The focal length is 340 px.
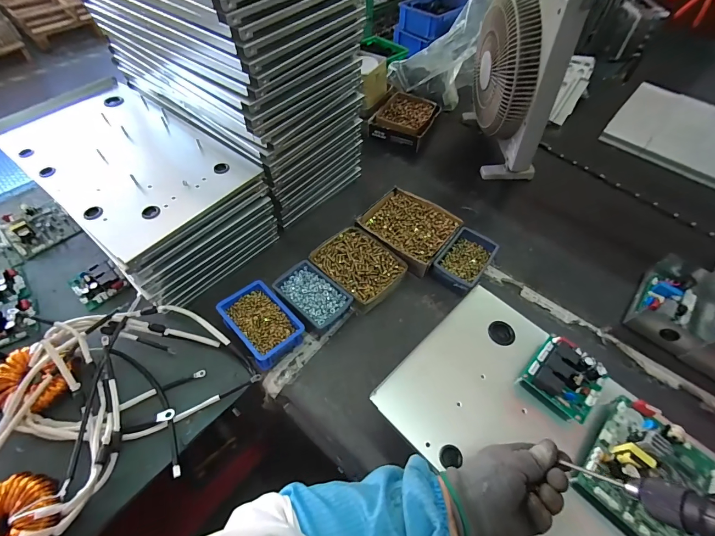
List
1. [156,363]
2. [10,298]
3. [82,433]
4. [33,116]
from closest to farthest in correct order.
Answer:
1. [82,433]
2. [156,363]
3. [10,298]
4. [33,116]

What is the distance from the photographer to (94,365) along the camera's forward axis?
1.873 feet

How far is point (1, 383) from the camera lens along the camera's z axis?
543 millimetres

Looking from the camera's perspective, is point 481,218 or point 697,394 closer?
point 697,394

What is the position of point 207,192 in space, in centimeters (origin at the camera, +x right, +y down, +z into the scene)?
(-27.5, -13.8, 61.6)

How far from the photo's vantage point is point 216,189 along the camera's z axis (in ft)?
2.04

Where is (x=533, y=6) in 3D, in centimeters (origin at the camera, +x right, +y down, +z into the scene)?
(41.4, -61.4, 79.1)

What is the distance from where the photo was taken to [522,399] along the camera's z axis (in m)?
0.50

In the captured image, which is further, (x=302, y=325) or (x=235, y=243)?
(x=235, y=243)

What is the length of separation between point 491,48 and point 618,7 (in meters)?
1.46

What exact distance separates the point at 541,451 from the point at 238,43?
66.3cm

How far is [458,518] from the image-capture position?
1.076 feet

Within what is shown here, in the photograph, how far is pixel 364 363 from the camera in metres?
0.62

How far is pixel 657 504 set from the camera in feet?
0.88

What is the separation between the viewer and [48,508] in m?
0.45

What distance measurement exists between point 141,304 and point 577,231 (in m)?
1.11

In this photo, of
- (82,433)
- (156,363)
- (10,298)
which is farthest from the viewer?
(10,298)

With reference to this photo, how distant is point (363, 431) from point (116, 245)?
50.3 cm

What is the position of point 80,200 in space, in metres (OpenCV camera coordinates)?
(-0.488, -0.119, 0.592)

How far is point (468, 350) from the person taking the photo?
1.758 ft

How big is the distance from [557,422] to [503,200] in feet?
2.49

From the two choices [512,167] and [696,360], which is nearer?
[696,360]

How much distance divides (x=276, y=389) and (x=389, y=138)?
831 mm
